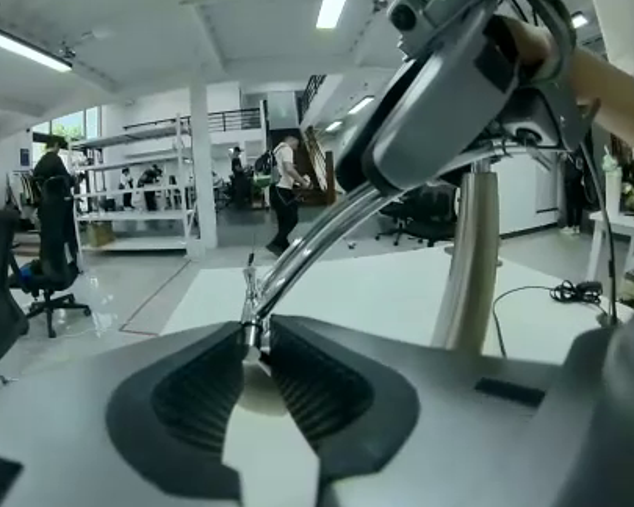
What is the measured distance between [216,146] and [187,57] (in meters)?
2.173

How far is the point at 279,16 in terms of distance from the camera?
1773 millimetres

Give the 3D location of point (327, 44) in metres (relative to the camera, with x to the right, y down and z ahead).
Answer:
(0.311, -2.831, 2.529)

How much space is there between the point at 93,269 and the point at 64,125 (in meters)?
4.223

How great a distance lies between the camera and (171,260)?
2726 mm

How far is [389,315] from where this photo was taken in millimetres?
480

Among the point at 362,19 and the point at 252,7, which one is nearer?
the point at 252,7

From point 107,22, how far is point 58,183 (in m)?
1.846

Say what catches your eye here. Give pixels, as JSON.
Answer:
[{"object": "black cable", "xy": [562, 291]}]

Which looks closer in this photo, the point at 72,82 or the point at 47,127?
the point at 72,82

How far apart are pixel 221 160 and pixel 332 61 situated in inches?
114.12

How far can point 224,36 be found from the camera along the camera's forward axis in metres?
1.923

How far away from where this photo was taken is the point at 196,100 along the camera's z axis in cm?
260.5

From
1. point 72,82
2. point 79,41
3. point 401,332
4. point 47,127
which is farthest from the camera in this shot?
point 47,127

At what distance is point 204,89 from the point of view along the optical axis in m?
2.588

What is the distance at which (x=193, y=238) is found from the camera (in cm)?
285.0

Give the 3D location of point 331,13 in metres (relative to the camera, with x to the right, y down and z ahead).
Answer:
(0.259, -2.060, 1.457)

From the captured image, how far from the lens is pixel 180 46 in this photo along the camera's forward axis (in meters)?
1.844
